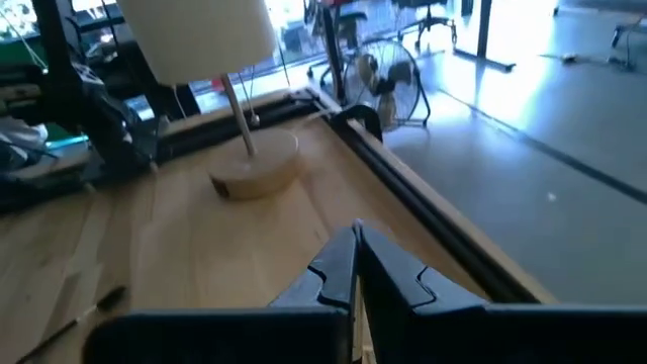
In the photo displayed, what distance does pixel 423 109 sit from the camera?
249.1 cm

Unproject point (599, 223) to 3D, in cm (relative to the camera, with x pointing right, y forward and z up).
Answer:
(116.5, 140.2, -17.4)

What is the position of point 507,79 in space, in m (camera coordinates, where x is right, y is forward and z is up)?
(1.473, 2.694, 0.857)

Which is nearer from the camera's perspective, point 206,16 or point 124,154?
point 206,16

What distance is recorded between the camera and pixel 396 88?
2318mm

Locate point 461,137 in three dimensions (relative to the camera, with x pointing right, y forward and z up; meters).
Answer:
(0.861, 2.137, 0.302)

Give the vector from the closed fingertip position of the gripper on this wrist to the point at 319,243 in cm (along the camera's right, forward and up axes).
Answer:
(-2.1, 25.6, -4.8)

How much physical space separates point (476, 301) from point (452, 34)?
421.6 centimetres

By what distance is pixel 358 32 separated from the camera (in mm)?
3385

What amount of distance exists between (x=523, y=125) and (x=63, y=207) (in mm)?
2351

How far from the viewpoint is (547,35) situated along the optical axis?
3244mm

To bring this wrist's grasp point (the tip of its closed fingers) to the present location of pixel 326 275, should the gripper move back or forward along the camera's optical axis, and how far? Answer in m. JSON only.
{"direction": "back", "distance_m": 0.039}

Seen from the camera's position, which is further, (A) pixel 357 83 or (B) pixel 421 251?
(A) pixel 357 83

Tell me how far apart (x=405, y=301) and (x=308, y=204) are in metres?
0.362

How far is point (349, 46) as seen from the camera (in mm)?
3312

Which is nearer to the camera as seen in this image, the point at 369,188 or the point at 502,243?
the point at 369,188

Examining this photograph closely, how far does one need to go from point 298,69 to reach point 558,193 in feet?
8.900

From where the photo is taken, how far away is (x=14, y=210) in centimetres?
53.8

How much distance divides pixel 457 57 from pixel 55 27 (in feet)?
11.449

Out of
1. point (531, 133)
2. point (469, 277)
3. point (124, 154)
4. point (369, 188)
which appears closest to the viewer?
point (469, 277)

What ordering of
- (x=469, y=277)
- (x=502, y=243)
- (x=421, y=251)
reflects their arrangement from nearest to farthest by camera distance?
1. (x=469, y=277)
2. (x=421, y=251)
3. (x=502, y=243)

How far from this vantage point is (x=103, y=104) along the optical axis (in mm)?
518

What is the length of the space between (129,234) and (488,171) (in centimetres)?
180.5

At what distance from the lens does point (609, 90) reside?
89.39 inches

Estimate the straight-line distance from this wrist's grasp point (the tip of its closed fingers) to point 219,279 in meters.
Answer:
0.282

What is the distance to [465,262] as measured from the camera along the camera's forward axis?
30.6cm

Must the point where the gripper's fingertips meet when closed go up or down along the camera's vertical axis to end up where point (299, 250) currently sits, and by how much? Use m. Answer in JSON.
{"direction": "down", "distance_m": 0.055}
